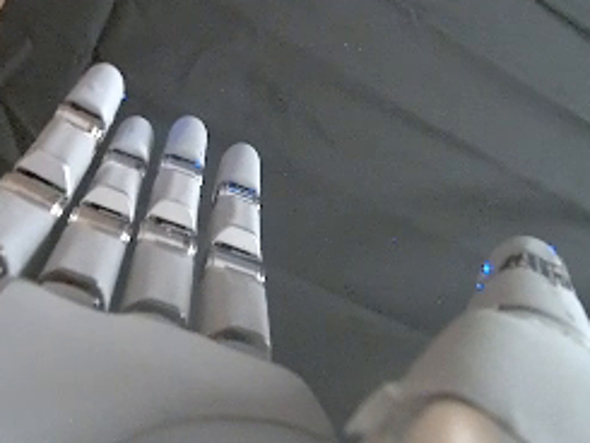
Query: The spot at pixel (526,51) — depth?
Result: 63.8 cm
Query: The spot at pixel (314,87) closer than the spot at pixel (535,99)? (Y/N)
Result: Y
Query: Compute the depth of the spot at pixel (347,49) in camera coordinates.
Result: 56.4 cm
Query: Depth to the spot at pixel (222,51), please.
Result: 51.8 cm
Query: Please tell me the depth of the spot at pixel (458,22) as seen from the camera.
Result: 60.5 cm
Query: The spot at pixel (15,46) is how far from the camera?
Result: 45.3 cm
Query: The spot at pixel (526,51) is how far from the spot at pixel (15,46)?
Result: 54.1 cm
